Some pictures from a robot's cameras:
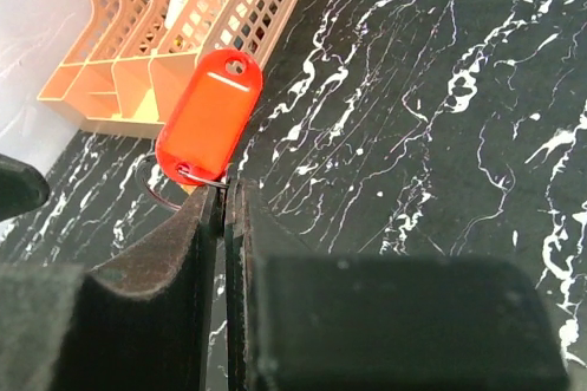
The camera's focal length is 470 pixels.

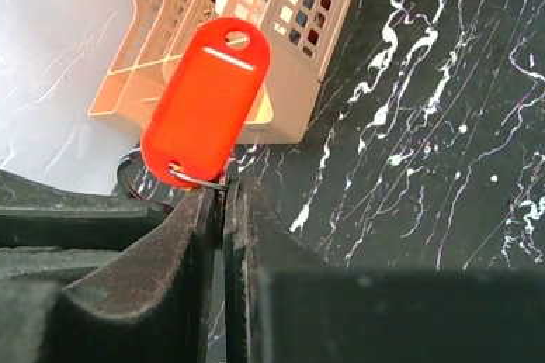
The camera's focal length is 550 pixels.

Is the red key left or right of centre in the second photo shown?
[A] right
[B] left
B
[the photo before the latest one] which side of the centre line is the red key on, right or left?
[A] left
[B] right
A
